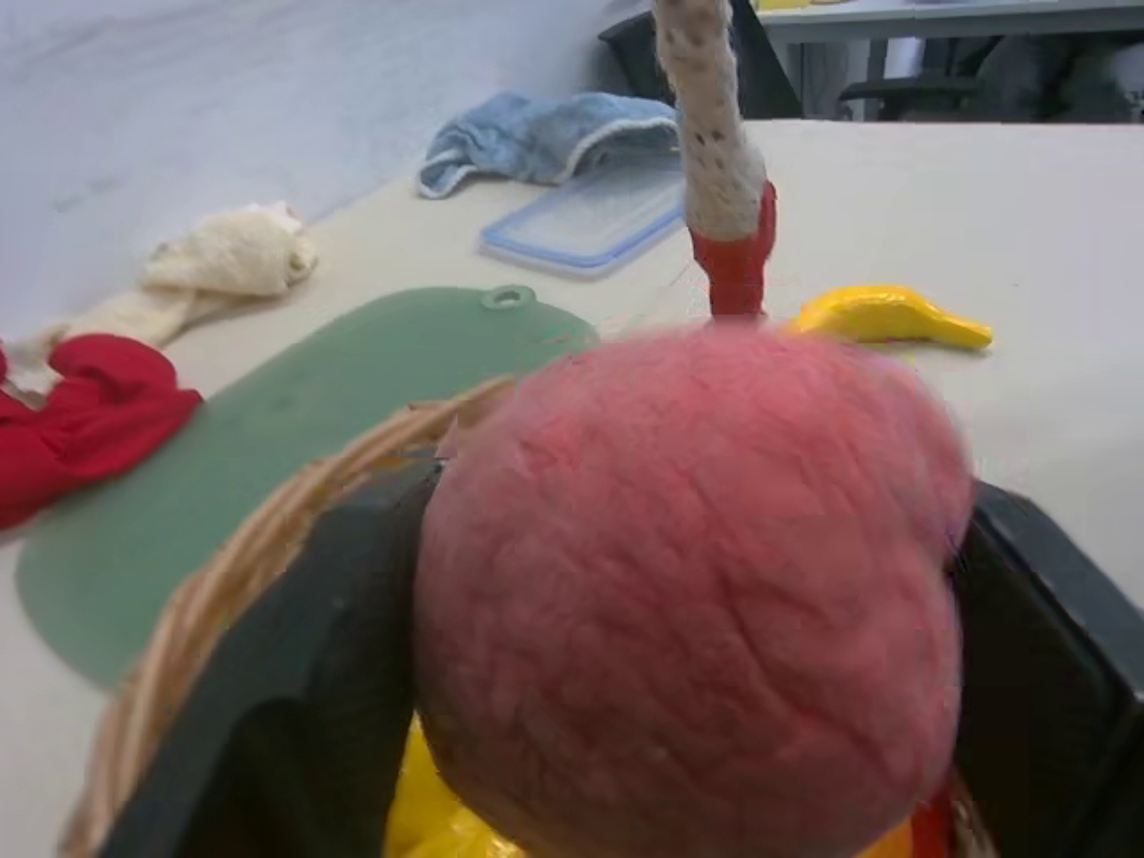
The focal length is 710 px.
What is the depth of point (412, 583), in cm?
7.5
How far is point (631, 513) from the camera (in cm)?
6.3
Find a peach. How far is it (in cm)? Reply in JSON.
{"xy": [698, 588], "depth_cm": 6.1}
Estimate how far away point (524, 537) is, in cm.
6.8
